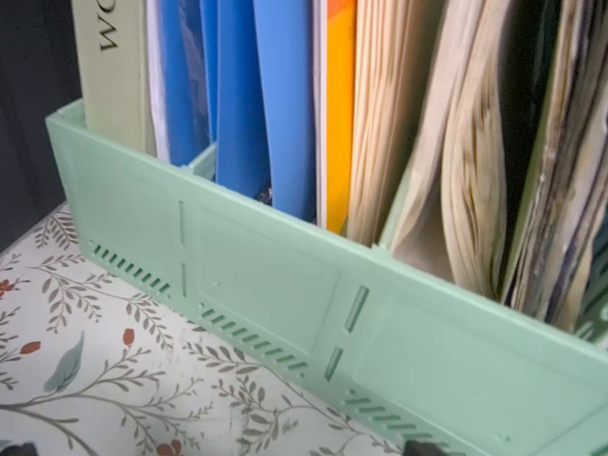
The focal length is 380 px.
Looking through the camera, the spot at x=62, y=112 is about 0.171 m away.
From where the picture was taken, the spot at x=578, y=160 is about 0.145 m away.
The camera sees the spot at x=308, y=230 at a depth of 0.141 m.
